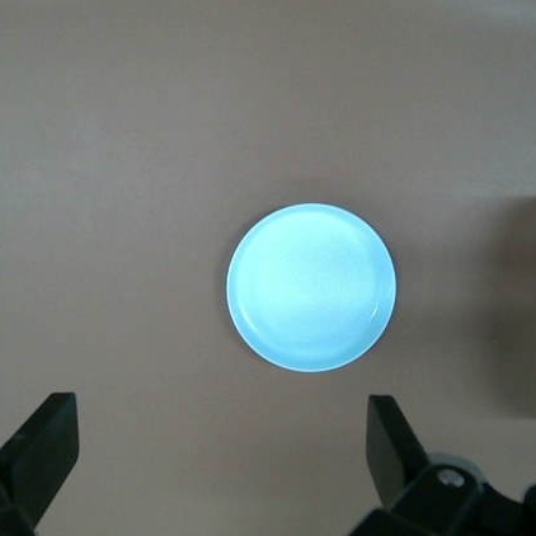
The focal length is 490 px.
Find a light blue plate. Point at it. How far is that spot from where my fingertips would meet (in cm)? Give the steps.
Where the fingertips would meet: pixel (222, 422), depth ≈ 16.4 cm
Light blue plate: pixel (313, 274), depth ≈ 55.6 cm
Ahead = object depth − fingertip depth = 55.6 − 16.4 = 39.2 cm
Right of the fingertips ≈ 7.8 cm
Down from the fingertips ≈ -1.9 cm
Distance = √(ahead² + right² + down²) = √(39.2² + 7.8² + (-1.9)²) = 40.0 cm
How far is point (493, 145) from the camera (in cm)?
55.6
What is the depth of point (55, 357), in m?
0.564
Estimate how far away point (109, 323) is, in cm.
56.3
